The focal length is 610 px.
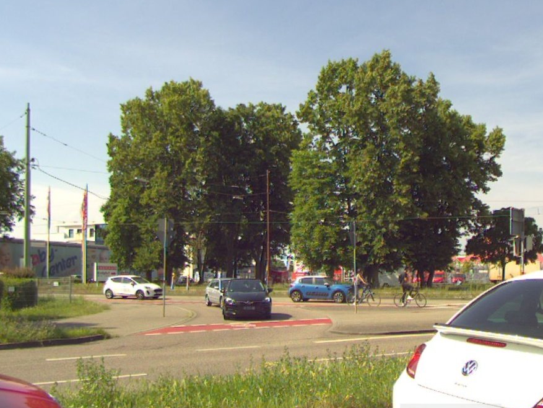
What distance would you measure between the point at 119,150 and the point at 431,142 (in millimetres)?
34557

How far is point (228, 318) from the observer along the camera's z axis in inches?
796

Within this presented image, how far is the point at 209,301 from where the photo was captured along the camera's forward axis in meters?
30.9

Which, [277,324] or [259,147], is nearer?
[277,324]

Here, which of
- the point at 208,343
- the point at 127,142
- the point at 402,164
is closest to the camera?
the point at 208,343

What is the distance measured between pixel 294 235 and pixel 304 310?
36.3 m

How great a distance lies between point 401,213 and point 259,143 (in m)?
18.6

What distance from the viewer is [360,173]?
181ft

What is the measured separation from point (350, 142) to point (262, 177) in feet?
43.3

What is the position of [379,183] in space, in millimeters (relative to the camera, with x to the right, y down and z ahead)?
(10143, -1790, 57335)

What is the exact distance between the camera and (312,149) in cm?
6233

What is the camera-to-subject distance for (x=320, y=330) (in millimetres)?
15353

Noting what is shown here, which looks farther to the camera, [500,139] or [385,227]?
[500,139]

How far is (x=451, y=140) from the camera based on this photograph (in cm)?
6185

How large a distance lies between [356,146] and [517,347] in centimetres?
5490

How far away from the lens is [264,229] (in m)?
72.4

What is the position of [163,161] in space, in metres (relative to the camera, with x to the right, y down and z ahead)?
(-12.12, -4.46, 69.06)

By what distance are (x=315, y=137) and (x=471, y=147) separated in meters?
16.0

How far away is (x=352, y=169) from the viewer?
188 feet

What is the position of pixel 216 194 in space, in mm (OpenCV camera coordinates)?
(-6263, -1026, 70354)

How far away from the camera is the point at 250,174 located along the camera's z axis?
68.6 meters

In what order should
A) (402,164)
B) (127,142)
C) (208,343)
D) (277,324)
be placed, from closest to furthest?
1. (208,343)
2. (277,324)
3. (402,164)
4. (127,142)

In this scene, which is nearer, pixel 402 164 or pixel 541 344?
pixel 541 344
